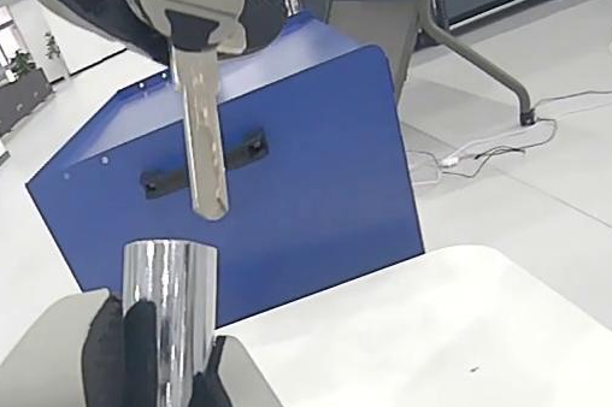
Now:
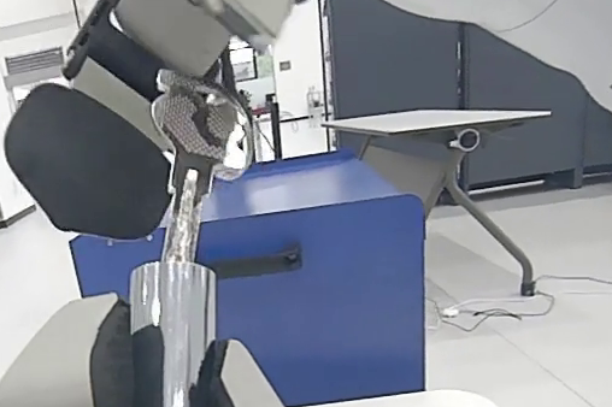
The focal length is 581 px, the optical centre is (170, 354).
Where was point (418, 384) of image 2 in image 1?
[417, 249]
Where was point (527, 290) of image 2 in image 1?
[526, 120]
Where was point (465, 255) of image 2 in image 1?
[456, 97]
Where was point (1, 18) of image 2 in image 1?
out of view
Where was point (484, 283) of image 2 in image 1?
[481, 122]
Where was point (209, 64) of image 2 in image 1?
moved
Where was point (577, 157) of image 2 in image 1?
out of view
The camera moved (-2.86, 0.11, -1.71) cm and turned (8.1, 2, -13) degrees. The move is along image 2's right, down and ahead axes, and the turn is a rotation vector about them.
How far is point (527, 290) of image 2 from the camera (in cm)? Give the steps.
In image 1: (526, 120)
Lens distortion: too large to triangulate
Depth ≈ 239.2 cm
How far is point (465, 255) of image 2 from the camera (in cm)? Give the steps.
In image 1: (456, 97)
Lens distortion: too large to triangulate
Depth ≈ 300.4 cm
